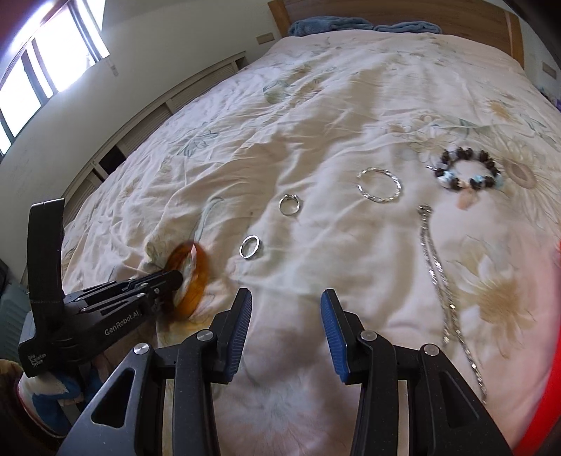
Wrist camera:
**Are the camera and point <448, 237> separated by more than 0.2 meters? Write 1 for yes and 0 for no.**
0

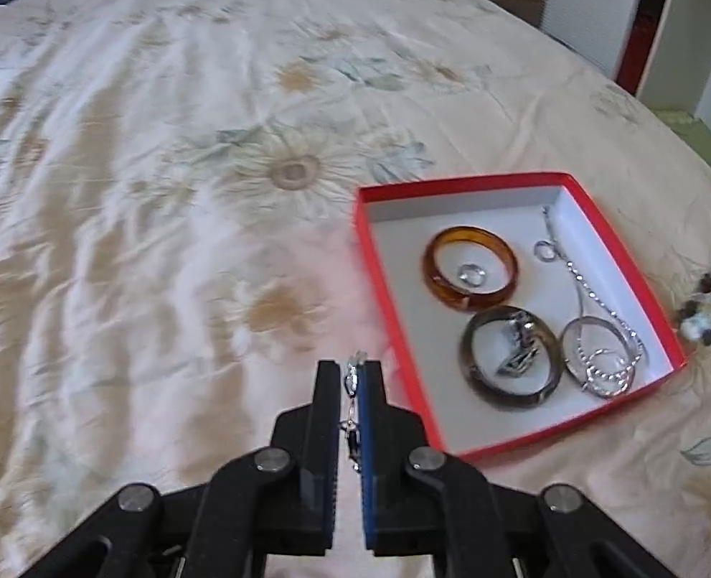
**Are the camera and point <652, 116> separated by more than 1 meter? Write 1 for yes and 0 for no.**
0

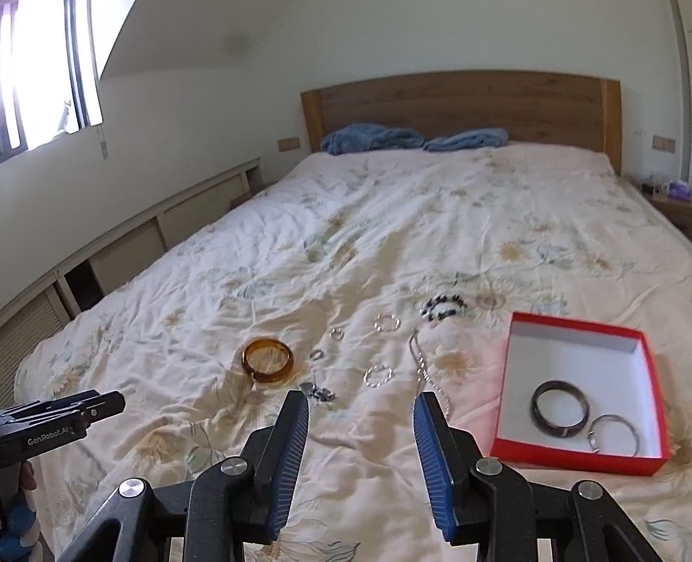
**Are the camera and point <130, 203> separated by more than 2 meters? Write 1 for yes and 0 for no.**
0

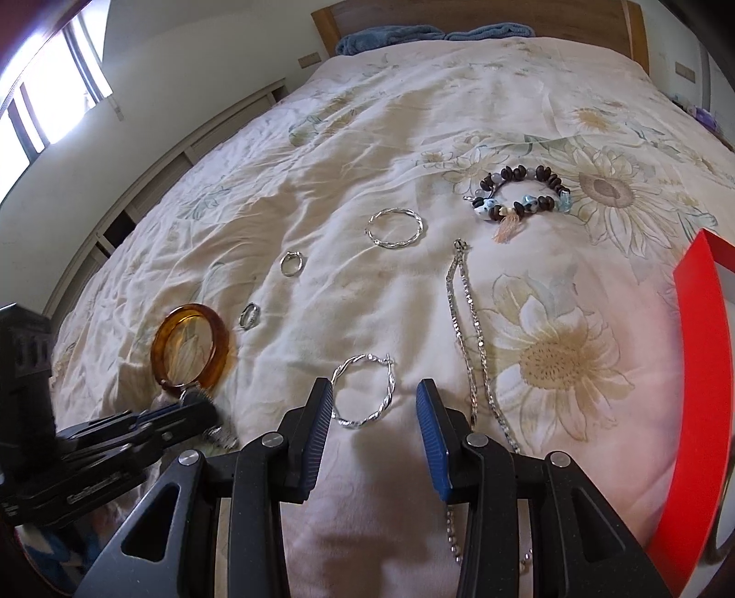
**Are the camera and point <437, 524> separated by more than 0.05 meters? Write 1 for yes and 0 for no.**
1

